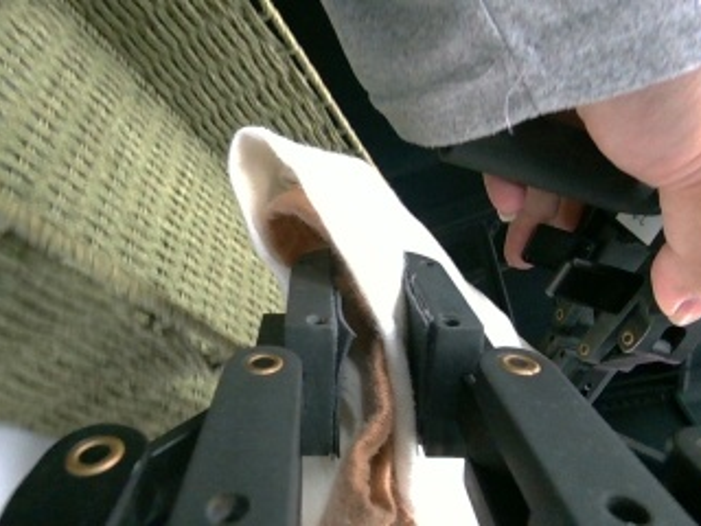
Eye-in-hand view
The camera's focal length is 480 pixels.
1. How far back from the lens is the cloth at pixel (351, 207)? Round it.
0.11 m from the camera.
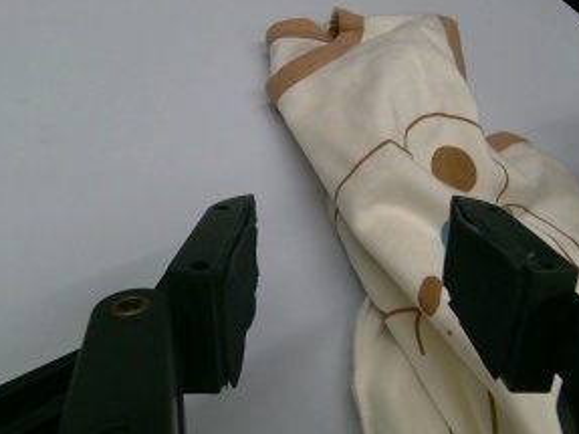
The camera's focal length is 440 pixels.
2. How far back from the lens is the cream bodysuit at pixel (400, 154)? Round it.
0.15 m from the camera.
